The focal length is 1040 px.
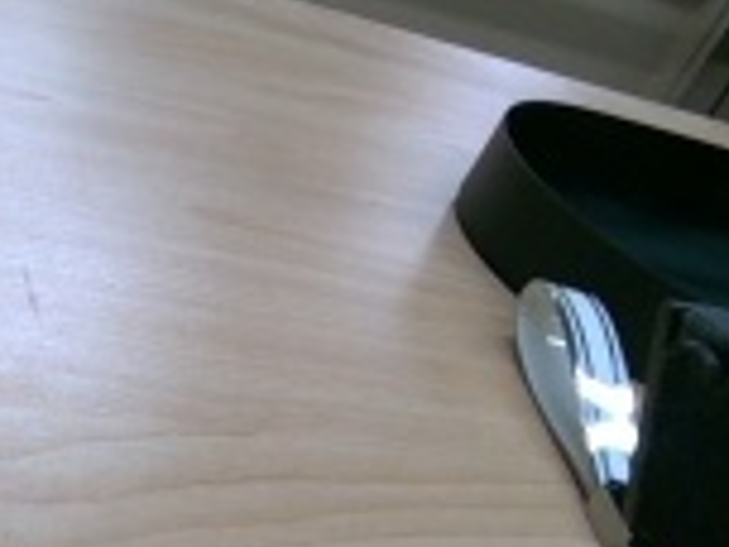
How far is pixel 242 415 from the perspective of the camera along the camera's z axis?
0.719 feet

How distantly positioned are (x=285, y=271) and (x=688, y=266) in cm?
20.4

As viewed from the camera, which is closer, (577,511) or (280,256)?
(577,511)

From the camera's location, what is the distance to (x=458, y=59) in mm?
576

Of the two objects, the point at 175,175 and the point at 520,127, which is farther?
the point at 520,127

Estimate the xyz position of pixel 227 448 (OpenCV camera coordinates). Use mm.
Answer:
(-28, 35, 207)

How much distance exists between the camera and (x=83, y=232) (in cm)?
25.2

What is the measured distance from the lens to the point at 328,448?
0.22 meters

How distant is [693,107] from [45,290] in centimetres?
192.2

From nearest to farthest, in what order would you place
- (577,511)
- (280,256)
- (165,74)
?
(577,511)
(280,256)
(165,74)

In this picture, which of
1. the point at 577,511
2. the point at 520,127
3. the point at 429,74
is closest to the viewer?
the point at 577,511

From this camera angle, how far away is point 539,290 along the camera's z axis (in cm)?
30.4

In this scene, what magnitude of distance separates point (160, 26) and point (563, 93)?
0.27 m

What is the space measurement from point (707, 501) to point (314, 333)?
16.9 centimetres

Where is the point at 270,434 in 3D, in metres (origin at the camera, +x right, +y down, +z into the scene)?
(-0.020, 0.034, 0.219)

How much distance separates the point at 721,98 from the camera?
2.03 meters

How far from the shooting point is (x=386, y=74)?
49.4 centimetres

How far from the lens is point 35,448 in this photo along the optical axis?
7.08 inches

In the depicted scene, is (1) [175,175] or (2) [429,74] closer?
(1) [175,175]

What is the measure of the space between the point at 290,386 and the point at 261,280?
4.4 centimetres

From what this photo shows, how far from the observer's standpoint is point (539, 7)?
1.86 m

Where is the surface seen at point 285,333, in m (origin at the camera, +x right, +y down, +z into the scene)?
(-0.020, 0.015, 0.257)

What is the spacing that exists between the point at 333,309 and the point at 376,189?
96 mm
